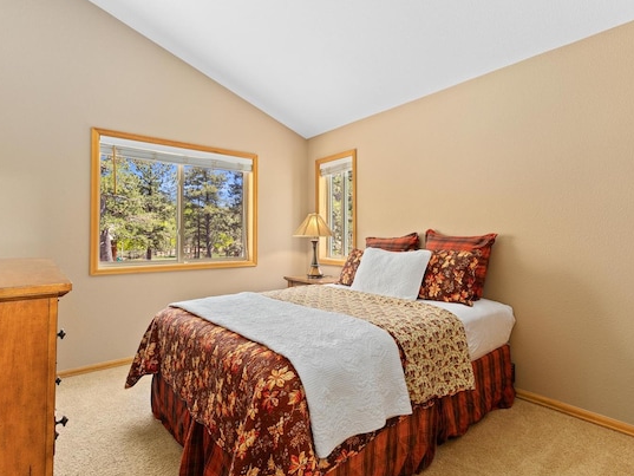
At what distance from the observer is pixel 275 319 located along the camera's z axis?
184 centimetres

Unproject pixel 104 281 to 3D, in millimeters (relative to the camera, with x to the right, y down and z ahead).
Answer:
(-1817, 376, 3086)

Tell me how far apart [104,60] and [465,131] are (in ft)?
10.0

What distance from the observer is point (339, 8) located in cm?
242

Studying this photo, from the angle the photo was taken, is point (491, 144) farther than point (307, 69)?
No

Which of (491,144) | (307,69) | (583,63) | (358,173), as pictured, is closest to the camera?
(583,63)

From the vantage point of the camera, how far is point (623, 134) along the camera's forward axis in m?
2.05

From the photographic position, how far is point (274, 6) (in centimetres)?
255

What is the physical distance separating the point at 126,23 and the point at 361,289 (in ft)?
10.1

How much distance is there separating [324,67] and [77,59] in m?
2.01

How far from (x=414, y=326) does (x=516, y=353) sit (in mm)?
1222

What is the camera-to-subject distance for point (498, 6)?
2.12 meters

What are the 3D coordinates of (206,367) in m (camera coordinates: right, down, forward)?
(-0.50, 0.58, 1.60)

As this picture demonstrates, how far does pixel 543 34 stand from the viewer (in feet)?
7.38

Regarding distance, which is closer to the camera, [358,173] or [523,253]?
[523,253]

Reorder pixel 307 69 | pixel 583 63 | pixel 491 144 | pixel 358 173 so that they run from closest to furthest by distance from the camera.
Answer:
pixel 583 63 < pixel 491 144 < pixel 307 69 < pixel 358 173

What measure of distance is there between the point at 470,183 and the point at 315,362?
2081 mm

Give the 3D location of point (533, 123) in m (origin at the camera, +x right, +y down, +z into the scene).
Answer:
(1.49, -0.79, 2.44)

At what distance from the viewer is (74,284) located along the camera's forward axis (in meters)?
2.96

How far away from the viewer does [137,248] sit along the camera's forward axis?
3387 millimetres

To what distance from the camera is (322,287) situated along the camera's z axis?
2.89m

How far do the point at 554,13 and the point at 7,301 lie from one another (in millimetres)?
2864

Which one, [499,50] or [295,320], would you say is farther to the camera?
[499,50]
